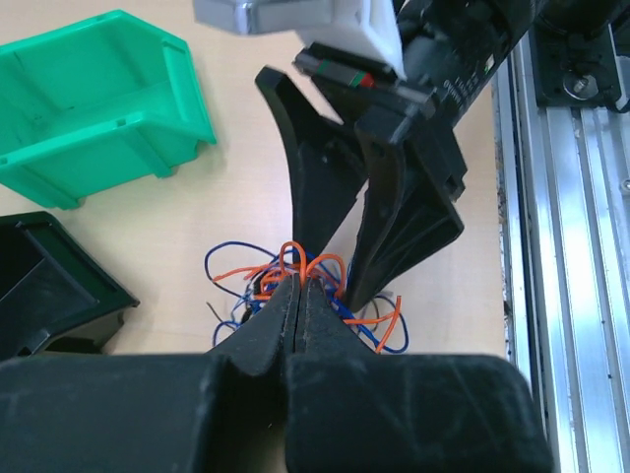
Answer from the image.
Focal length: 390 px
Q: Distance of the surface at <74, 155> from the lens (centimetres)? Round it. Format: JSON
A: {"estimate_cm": 29}
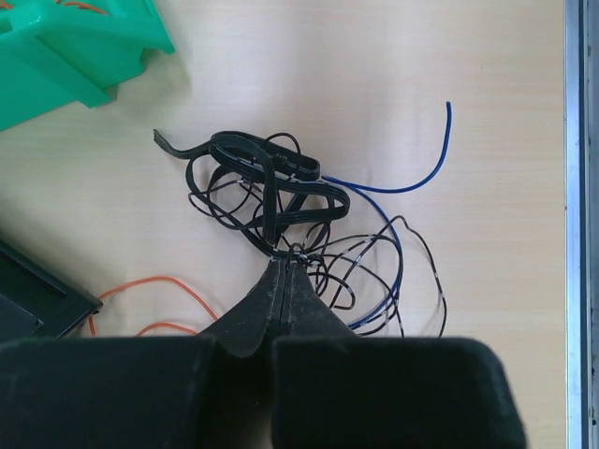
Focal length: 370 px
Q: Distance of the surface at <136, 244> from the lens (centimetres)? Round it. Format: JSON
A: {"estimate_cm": 22}
